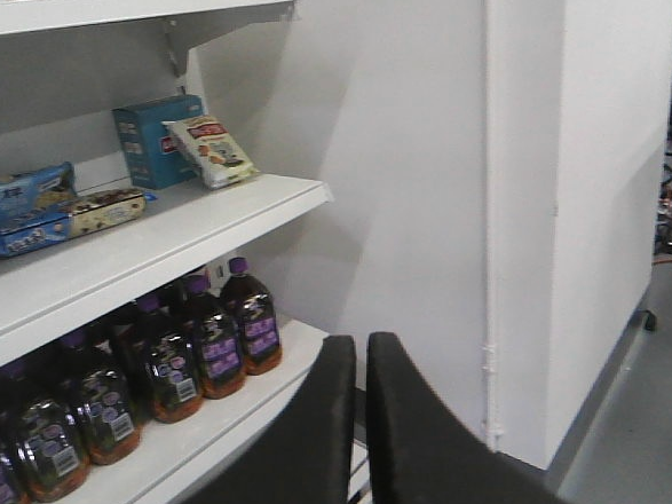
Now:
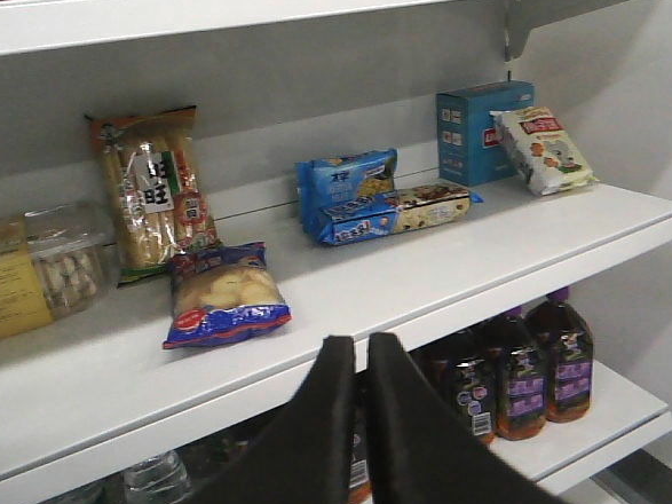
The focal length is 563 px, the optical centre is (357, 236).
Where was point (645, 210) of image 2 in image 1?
[291, 189]
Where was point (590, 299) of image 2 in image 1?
[299, 274]
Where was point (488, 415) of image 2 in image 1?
[190, 380]
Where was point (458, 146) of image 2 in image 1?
[140, 154]
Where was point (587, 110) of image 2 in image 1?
[263, 116]
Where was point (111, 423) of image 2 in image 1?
out of view
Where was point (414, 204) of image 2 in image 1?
[88, 208]
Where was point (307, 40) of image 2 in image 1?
out of view
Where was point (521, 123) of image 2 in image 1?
[188, 129]
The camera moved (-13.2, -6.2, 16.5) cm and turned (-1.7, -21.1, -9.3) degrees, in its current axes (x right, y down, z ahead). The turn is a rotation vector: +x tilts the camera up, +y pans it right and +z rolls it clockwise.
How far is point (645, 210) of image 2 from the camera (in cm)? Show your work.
Match in image 1: (291, 189)
Lens distortion: small
Without the rotation = (291, 189) rotated by (1.7, 21.1, 9.3) degrees = (511, 177)
Parallax in x = 511 - 645 = -134 px
Pixels from centre = 511 - 357 = 154 px
Depth = (focal length * move right - pixels from centre * move ahead) / parallax = (563 * (-13.2) - 154 * 16.5) / (-134) = (-7431.6 - 2541) / (-134) = -9972.6 / (-134) = 74.4 cm
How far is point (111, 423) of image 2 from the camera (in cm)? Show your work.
Match in image 1: out of view, so can't triangulate
Depth ~ 44.9 cm
